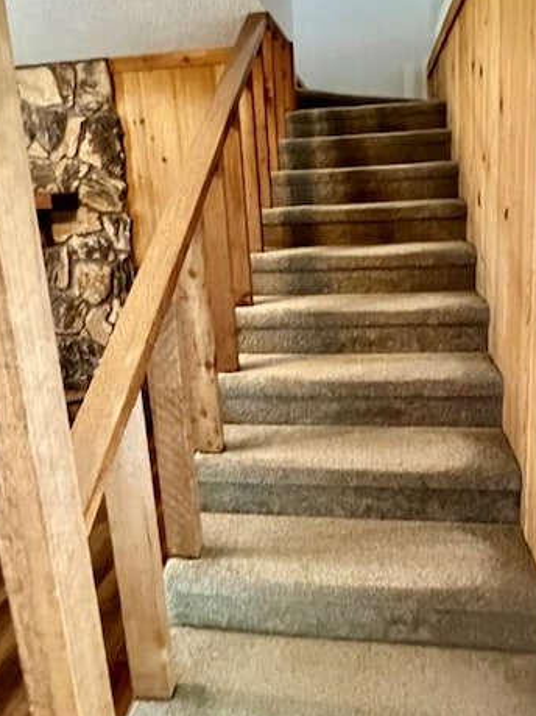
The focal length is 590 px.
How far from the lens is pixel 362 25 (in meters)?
4.13

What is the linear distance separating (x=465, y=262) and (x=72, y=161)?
2563 mm

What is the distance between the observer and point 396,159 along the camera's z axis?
108 inches

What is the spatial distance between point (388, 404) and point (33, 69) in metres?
3.07

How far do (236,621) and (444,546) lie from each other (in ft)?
1.73

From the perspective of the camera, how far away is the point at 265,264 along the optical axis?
227 cm

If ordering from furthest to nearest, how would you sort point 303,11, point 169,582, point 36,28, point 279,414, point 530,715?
point 303,11
point 36,28
point 279,414
point 169,582
point 530,715

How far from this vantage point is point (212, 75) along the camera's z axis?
323 cm

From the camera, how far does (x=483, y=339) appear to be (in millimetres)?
1866

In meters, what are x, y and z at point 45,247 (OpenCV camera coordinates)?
(-1.39, -0.72, 3.80)

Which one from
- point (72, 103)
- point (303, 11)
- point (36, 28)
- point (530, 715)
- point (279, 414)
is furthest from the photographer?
point (303, 11)

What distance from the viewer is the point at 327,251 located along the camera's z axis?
2252 mm

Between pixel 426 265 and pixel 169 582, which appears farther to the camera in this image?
pixel 426 265

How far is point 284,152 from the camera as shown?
2.81 m

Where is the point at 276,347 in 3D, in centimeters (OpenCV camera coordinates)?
(4, -5, 205)

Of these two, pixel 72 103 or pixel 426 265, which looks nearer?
pixel 426 265

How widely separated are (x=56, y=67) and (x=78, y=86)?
0.56 ft

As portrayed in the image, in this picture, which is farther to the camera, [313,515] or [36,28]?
[36,28]

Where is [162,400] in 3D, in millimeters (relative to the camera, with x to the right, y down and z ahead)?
(-231, 87, 1363)

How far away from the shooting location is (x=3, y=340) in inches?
30.7

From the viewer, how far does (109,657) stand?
6.61 feet

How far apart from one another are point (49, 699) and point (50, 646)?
93 mm

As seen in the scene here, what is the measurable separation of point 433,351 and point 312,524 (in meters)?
0.69
